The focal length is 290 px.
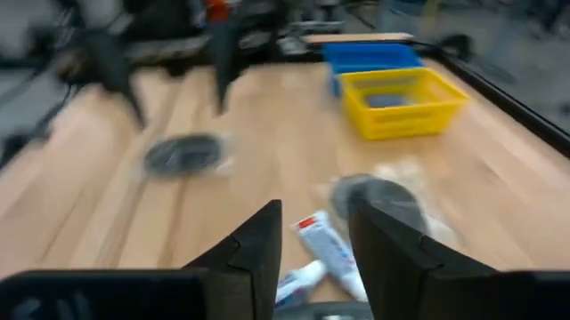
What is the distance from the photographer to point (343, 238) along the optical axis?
267 mm

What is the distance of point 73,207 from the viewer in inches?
11.56

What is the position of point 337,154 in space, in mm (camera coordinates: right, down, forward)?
(66, -10, 368)

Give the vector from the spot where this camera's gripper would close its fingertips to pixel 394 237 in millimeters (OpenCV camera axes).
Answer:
(17, 1, -35)

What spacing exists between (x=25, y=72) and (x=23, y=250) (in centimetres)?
42.7

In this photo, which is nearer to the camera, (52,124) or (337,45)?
(52,124)

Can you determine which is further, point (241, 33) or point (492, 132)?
point (492, 132)

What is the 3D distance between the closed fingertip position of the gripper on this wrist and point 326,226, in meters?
0.171

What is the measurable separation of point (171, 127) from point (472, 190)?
1.256ft

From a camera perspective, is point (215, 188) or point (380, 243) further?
point (215, 188)

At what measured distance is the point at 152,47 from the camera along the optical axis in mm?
224

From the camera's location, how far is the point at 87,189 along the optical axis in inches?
12.34

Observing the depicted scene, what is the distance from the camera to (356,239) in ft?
0.316

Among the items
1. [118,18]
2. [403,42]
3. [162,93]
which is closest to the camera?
[118,18]

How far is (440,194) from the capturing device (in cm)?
31.7

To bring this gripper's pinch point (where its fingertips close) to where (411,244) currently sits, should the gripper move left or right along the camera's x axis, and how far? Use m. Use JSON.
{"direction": "right", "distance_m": 0.020}

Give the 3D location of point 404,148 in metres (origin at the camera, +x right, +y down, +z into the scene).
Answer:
(0.154, -0.017, 0.379)

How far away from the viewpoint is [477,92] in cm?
50.5

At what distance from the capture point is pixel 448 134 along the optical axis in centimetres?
40.4

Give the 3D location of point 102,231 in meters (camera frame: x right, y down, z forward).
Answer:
(-0.171, 0.065, 0.273)

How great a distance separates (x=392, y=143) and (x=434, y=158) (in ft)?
0.177

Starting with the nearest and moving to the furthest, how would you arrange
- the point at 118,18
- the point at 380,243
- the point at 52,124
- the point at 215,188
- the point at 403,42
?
1. the point at 380,243
2. the point at 118,18
3. the point at 215,188
4. the point at 52,124
5. the point at 403,42

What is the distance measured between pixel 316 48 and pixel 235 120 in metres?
0.277

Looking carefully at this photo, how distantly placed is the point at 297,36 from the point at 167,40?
0.428 m

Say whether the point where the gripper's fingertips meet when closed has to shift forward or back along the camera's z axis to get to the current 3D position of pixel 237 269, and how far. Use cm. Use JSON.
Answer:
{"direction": "back", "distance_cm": 5.0}

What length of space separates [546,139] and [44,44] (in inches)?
22.38

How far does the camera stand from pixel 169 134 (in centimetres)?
39.2
